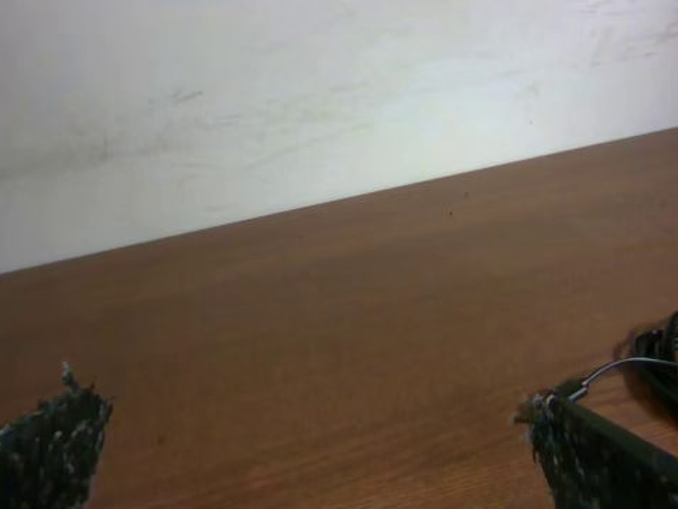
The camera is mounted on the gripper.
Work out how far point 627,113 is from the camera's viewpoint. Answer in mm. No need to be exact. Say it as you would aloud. Six hundred seventy millimetres
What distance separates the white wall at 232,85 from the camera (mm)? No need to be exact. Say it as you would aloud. Five hundred forty-six millimetres
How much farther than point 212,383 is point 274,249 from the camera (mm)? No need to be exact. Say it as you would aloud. One hundred eighty millimetres
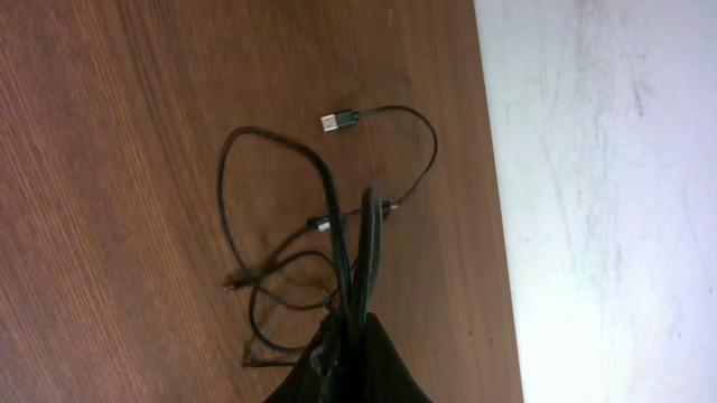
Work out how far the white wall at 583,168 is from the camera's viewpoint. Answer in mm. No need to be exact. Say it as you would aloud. Four hundred thirty-eight millimetres
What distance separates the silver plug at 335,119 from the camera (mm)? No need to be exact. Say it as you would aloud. Three hundred forty-two millimetres
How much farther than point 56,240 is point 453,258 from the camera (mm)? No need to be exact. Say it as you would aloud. Two hundred fifty-two millimetres
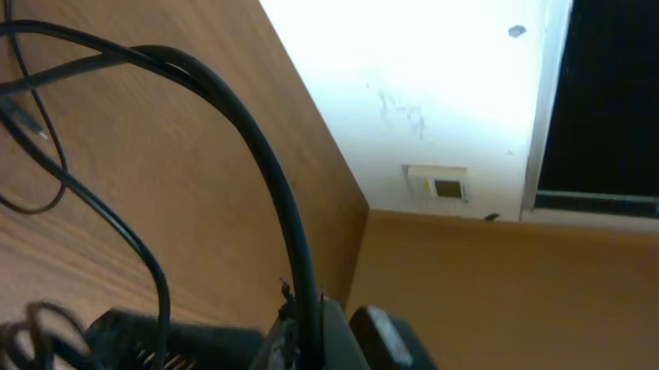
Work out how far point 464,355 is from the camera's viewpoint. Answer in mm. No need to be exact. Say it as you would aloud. Eight hundred sixty-eight millimetres
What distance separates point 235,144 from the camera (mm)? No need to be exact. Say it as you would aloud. Five hundred thirty-six millimetres
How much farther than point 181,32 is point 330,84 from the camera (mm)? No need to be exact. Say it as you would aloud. Two hundred fifty-two millimetres
